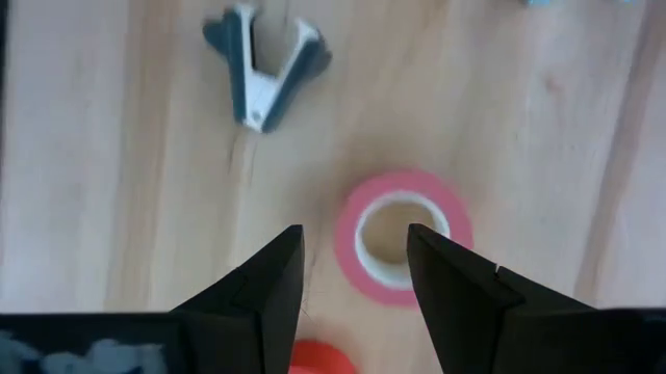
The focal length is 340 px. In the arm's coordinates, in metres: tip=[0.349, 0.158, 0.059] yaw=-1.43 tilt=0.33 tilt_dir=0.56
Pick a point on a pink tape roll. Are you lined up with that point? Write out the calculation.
Pink tape roll: at (380, 278)
Where the gripper would land: (369, 220)
Offset right in the image ≈ 0.005 m
Offset up in the image ≈ -0.027 m
Image right, in the arm's axes = (cos(yaw), sin(yaw)) = (cos(-1.43), sin(-1.43)) = (0.140, -0.990)
Image up, in the arm's axes = (-sin(yaw), cos(yaw)) = (0.990, 0.140)
Move = offset right × image right + offset up × image up = 0.005 × (0.140, -0.990) + (-0.027) × (0.990, 0.140) = (-0.026, -0.009) m
New position = tip + move = (0.349, 0.158) + (-0.026, -0.009) = (0.323, 0.149) m
Length of the move = √((-0.026)² + (-0.009)²) = 0.028 m
Lined up (within 0.02 m)? 0.028 ≥ 0.02, so no
